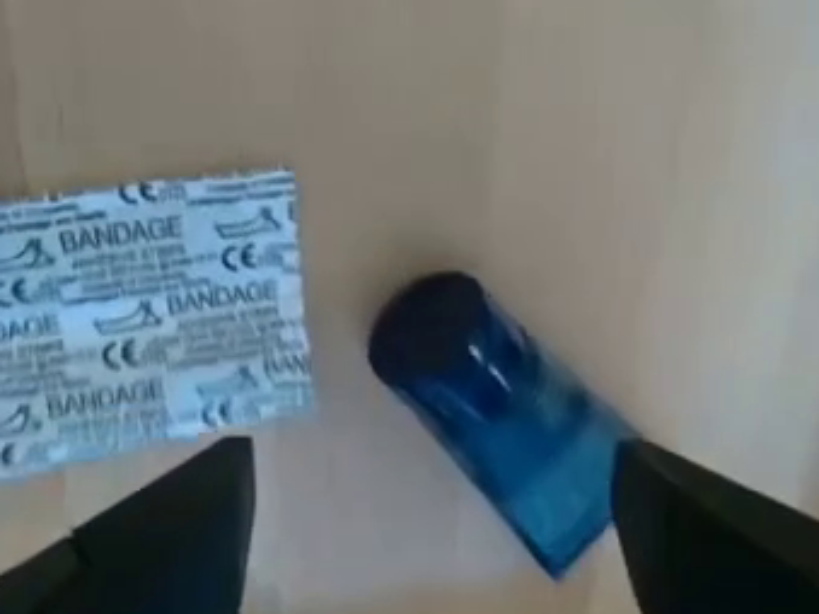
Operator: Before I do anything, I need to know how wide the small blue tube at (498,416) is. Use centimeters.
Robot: 3.4 centimeters
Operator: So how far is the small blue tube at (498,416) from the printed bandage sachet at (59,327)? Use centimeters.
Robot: 9.4 centimeters
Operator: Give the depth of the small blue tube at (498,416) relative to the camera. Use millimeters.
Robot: 174 millimeters
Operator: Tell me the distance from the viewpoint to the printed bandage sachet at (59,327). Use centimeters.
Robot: 15.6 centimeters
